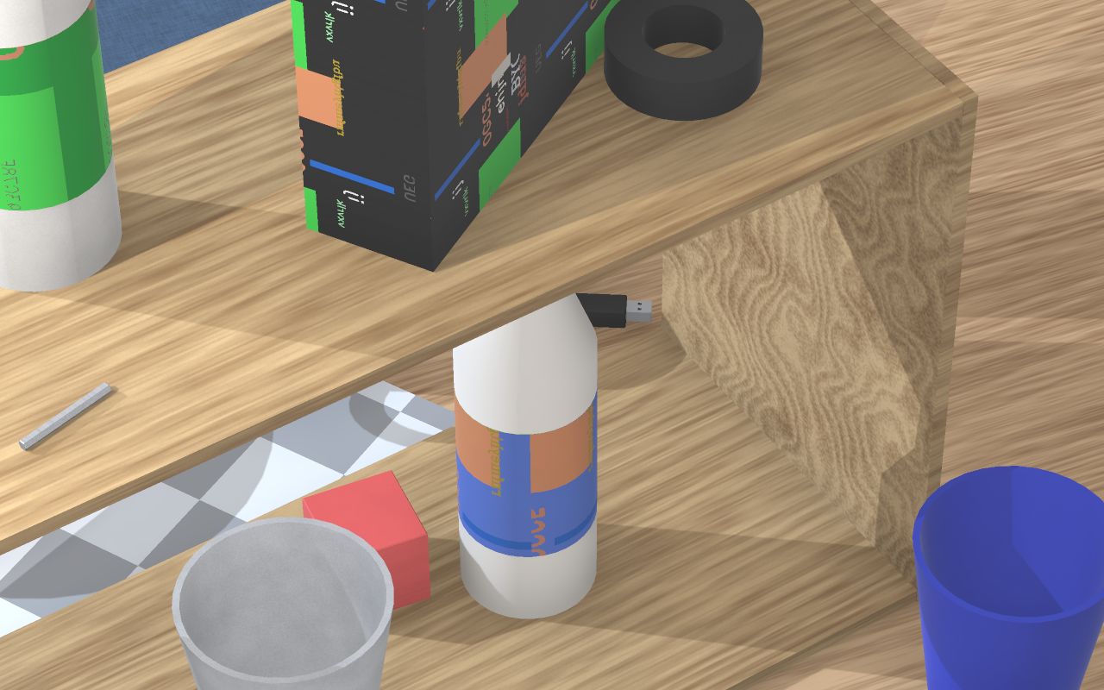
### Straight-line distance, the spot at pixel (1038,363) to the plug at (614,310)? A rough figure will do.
0.2 m

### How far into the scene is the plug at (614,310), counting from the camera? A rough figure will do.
1.7 m

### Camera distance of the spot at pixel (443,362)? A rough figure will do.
1.7 m

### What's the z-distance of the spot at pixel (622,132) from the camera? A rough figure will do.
1.4 m

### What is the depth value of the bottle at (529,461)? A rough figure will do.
1.5 m

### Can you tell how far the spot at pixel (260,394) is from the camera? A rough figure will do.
1.3 m

